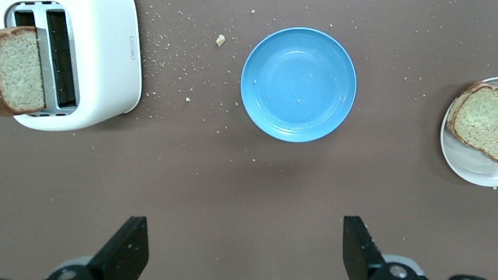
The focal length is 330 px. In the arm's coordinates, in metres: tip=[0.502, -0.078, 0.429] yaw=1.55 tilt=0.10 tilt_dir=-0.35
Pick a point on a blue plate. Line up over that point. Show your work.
Blue plate: at (297, 81)
Where the gripper would land: (269, 88)
Gap right in the image ≈ 0.050 m
Gap up in the image ≈ 0.012 m
Image right, in the arm's axes = (cos(yaw), sin(yaw)) = (cos(1.55), sin(1.55)) = (0.021, 1.000)
Image up, in the arm's axes = (-sin(yaw), cos(yaw)) = (-1.000, 0.021)
Move = gap right × image right + gap up × image up = 0.050 × (0.021, 1.000) + 0.012 × (-1.000, 0.021) = (-0.011, 0.050) m
Goal = tip + move = (0.502, -0.078) + (-0.011, 0.050) = (0.491, -0.028) m
Distance to move = √((-0.011)² + 0.050²) = 0.051 m
Lined up to begin with (within 0.02 m)? 0.051 ≥ 0.02, so no
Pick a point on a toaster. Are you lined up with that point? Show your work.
Toaster: at (82, 14)
Where the gripper would land: (269, 88)
Gap right in the image ≈ -0.235 m
Gap up in the image ≈ 0.123 m
Image right, in the arm's axes = (cos(yaw), sin(yaw)) = (cos(1.55), sin(1.55)) = (0.021, 1.000)
Image up, in the arm's axes = (-sin(yaw), cos(yaw)) = (-1.000, 0.021)
Move = gap right × image right + gap up × image up = -0.235 × (0.021, 1.000) + 0.123 × (-1.000, 0.021) = (-0.128, -0.232) m
Goal = tip + move = (0.502, -0.078) + (-0.128, -0.232) = (0.374, -0.310) m
Distance to move = √((-0.128)² + (-0.232)²) = 0.265 m
Lined up (within 0.02 m)? 0.265 ≥ 0.02, so no
